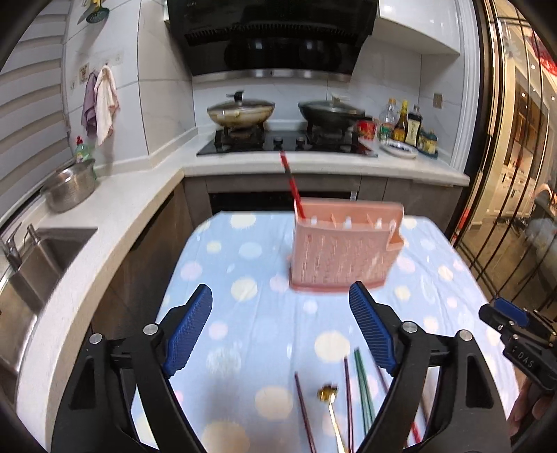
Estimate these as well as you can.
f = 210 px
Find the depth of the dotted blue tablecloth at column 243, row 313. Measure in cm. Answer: 32.0 cm
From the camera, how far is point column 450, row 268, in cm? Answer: 38.5 cm
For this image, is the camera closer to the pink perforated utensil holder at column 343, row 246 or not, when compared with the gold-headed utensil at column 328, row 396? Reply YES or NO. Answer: NO
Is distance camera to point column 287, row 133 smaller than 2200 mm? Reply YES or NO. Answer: YES
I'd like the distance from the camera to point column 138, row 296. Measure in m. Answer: 0.437 m
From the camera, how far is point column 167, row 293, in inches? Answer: 13.5 in
